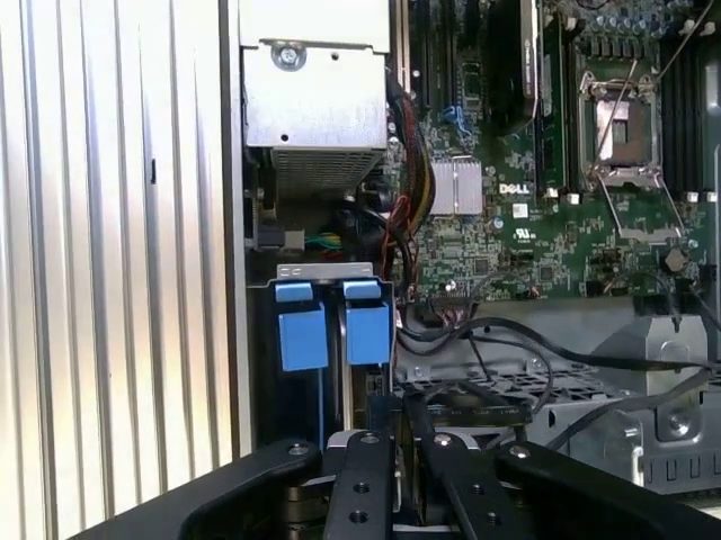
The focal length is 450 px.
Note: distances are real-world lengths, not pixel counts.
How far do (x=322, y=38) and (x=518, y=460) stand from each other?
18.3 cm

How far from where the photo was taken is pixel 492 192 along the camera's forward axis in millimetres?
365

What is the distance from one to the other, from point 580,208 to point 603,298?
84mm

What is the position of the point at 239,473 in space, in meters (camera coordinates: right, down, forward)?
(-0.024, 0.040, 0.090)

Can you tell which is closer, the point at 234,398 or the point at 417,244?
the point at 234,398

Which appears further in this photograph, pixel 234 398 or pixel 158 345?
pixel 158 345

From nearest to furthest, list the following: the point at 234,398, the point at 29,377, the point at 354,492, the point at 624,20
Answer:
the point at 354,492, the point at 234,398, the point at 29,377, the point at 624,20

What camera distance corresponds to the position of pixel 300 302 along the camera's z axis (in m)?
0.20

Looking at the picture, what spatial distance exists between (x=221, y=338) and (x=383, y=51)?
24.8cm

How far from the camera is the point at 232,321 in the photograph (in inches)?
7.37

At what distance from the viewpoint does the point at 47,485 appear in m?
0.33

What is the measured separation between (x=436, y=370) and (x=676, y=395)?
0.543ft

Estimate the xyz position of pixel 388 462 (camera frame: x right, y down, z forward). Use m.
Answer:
(0.006, 0.039, 0.094)

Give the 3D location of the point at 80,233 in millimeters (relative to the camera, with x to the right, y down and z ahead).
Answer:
(-210, -32, 333)

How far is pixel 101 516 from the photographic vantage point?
1.091 feet

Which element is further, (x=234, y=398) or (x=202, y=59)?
(x=202, y=59)

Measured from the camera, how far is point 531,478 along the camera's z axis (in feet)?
0.30

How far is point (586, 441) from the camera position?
0.891ft

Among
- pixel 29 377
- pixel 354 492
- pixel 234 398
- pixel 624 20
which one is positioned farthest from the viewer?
pixel 624 20

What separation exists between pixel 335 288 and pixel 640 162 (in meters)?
0.33

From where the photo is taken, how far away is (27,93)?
1.060ft

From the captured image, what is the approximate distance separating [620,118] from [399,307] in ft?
0.83

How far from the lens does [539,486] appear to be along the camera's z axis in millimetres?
89
